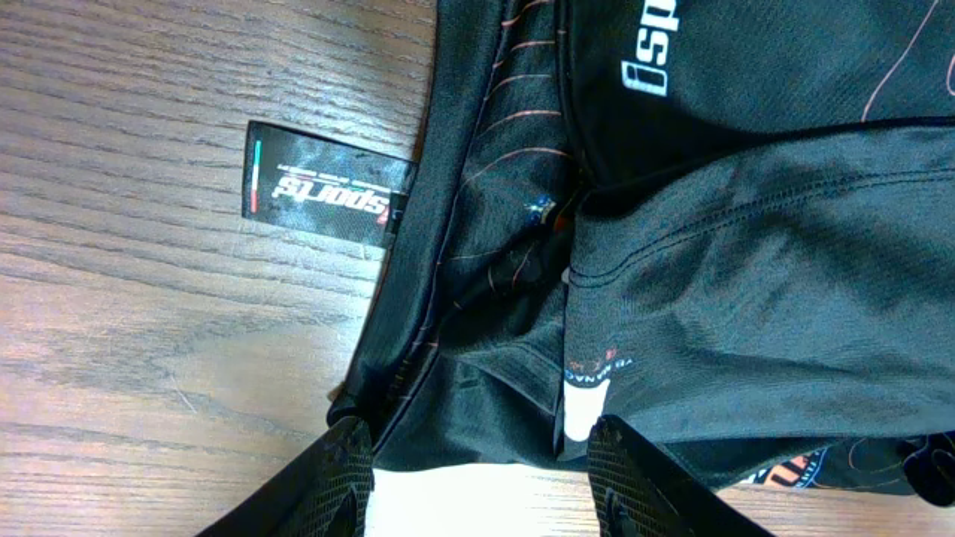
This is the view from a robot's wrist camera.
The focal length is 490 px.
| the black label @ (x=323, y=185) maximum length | 4.6 cm |
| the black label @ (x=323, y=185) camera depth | 14.3 cm |
